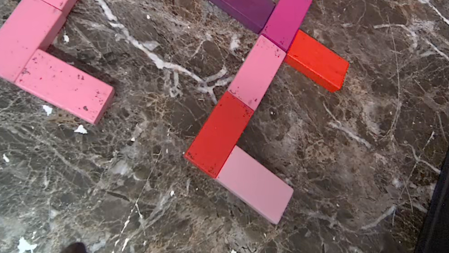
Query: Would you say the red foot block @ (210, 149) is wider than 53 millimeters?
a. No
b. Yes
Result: a. No
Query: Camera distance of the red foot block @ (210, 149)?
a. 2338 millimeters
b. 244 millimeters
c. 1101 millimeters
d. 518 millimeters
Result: b. 244 millimeters
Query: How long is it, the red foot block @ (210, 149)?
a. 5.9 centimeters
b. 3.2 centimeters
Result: a. 5.9 centimeters
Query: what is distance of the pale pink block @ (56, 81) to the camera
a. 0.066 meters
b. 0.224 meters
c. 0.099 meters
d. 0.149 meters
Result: b. 0.224 meters
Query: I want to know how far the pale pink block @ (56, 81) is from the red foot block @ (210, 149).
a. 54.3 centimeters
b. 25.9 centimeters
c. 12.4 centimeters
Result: c. 12.4 centimeters
